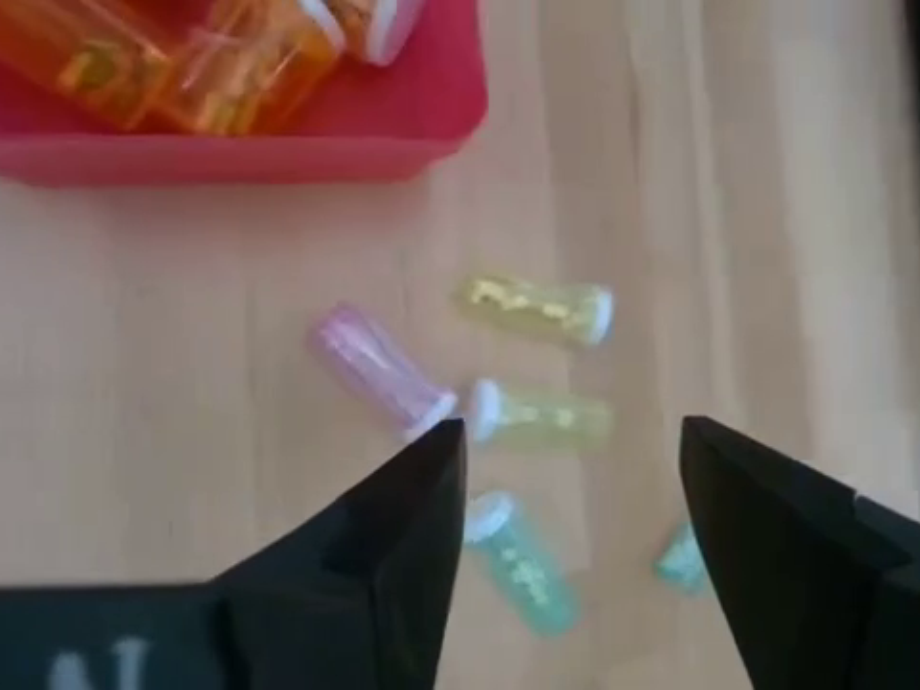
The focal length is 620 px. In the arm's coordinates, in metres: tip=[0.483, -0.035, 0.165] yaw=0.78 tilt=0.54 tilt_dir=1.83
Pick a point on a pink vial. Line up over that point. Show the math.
Pink vial: pixel (351, 338)
Spot straight below the gripper: (431, 425)
Gap right in the picture ≈ -0.035 m
Gap up in the picture ≈ 0.034 m
Picture right, in the arm's axes = (cos(yaw), sin(yaw)) = (cos(0.78), sin(0.78)) = (0.711, 0.703)
Picture up, in the arm's axes = (-sin(yaw), cos(yaw)) = (-0.703, 0.711)
Move = gap right * picture right + gap up * picture up = -0.035 * (0.711, 0.703) + 0.034 * (-0.703, 0.711) = (-0.049, 0.000) m
Target = tip + move = (0.483, -0.035) + (-0.049, 0.000) = (0.434, -0.035) m
Distance to move = sqrt((-0.049)^2 + 0.000^2) = 0.049 m
Lined up already (within 0.02 m)? 0.049 >= 0.02, so no
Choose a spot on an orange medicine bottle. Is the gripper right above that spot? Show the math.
Orange medicine bottle: pixel (83, 46)
Spot straight below the gripper: (431, 425)
Gap right in the picture ≈ -0.126 m
Gap up in the picture ≈ 0.126 m
Picture right, in the arm's axes = (cos(yaw), sin(yaw)) = (cos(0.78), sin(0.78)) = (0.711, 0.703)
Picture up, in the arm's axes = (-sin(yaw), cos(yaw)) = (-0.703, 0.711)
Move = gap right * picture right + gap up * picture up = -0.126 * (0.711, 0.703) + 0.126 * (-0.703, 0.711) = (-0.178, 0.001) m
Target = tip + move = (0.483, -0.035) + (-0.178, 0.001) = (0.305, -0.034) m
Distance to move = sqrt((-0.178)^2 + 0.001^2) = 0.178 m
Lined up (within 0.02 m)? 0.178 >= 0.02, so no
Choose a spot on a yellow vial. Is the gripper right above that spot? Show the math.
Yellow vial: pixel (551, 313)
Spot straight below the gripper: (431, 425)
Gap right in the picture ≈ 0.053 m
Gap up in the picture ≈ 0.050 m
Picture right, in the arm's axes = (cos(yaw), sin(yaw)) = (cos(0.78), sin(0.78)) = (0.711, 0.703)
Picture up, in the arm's axes = (-sin(yaw), cos(yaw)) = (-0.703, 0.711)
Move = gap right * picture right + gap up * picture up = 0.053 * (0.711, 0.703) + 0.050 * (-0.703, 0.711) = (0.003, 0.073) m
Target = tip + move = (0.483, -0.035) + (0.003, 0.073) = (0.486, 0.038) m
Distance to move = sqrt(0.003^2 + 0.073^2) = 0.073 m
Lined up (within 0.02 m)? 0.073 >= 0.02, so no
